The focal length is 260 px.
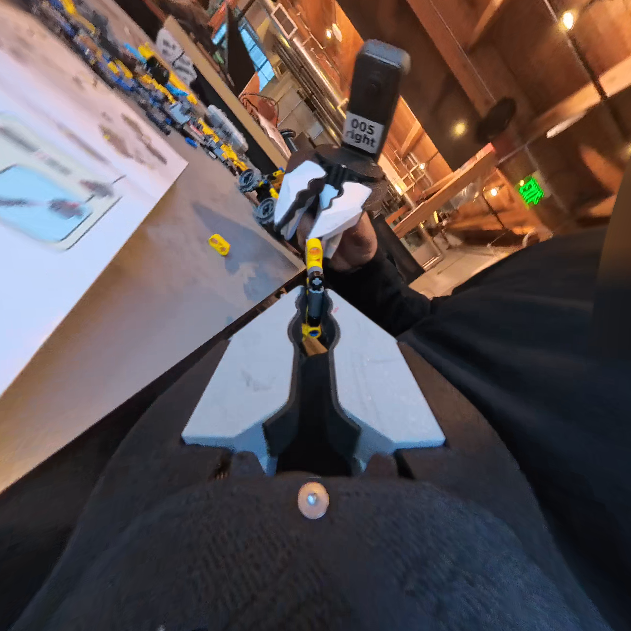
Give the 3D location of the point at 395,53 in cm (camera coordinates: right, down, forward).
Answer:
(6.4, -20.7, 20.9)

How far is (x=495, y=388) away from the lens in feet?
0.57

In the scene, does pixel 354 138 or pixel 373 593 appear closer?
pixel 373 593

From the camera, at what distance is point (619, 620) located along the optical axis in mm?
93

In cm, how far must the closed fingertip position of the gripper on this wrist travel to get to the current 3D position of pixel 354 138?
20.7

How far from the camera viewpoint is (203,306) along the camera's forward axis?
0.14 meters

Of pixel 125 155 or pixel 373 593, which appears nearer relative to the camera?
pixel 373 593

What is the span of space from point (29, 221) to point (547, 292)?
30.3 centimetres

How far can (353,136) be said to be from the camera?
0.27 m

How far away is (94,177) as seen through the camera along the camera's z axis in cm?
8.3

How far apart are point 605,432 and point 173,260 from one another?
23.4cm

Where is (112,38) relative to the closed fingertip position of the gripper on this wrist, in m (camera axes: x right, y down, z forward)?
(-0.247, -0.323, 0.171)

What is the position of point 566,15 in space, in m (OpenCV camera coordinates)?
(2.202, -2.632, 2.326)

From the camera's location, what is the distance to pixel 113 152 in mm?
135

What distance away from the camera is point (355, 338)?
9.7cm

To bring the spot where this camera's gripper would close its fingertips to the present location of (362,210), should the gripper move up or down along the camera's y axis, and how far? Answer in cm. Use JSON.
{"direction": "up", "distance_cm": 7.2}

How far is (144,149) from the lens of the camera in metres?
0.20

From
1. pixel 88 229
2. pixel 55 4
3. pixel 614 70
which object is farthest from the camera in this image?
pixel 614 70

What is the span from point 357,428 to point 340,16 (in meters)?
6.70

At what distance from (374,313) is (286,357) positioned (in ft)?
0.99

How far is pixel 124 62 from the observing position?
28.7 centimetres

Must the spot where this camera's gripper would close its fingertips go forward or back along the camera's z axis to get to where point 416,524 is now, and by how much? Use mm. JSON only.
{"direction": "back", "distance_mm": 106}

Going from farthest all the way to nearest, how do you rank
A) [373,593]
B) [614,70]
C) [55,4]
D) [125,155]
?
1. [614,70]
2. [55,4]
3. [125,155]
4. [373,593]

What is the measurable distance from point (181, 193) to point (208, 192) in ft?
0.20

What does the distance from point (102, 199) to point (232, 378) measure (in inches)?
2.68

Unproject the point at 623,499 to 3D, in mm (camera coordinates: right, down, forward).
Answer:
(128, 76, 110)

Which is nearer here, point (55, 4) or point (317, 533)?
point (317, 533)
